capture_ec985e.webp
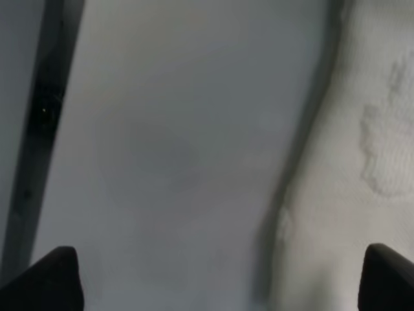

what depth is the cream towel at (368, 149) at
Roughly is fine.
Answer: roughly 13 cm
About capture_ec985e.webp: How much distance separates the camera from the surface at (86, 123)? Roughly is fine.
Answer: roughly 13 cm
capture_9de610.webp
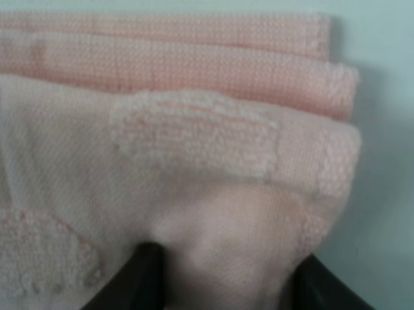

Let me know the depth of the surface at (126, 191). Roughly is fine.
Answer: roughly 10 cm
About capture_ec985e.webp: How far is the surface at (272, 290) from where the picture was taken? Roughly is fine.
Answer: roughly 15 cm
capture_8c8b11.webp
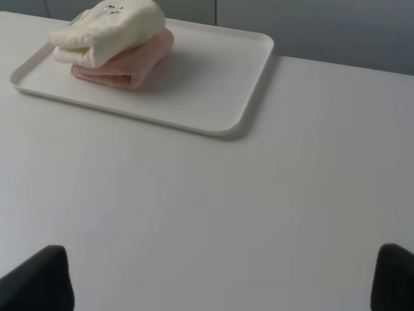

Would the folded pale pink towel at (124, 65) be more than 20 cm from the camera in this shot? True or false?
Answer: true
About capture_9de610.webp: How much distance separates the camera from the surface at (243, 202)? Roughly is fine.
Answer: roughly 9 cm
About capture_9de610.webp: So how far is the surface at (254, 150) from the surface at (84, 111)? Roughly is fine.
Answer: roughly 4 cm
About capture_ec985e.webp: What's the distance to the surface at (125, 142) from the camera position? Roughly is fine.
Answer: roughly 14 cm
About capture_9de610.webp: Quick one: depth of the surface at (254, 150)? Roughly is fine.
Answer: roughly 9 cm
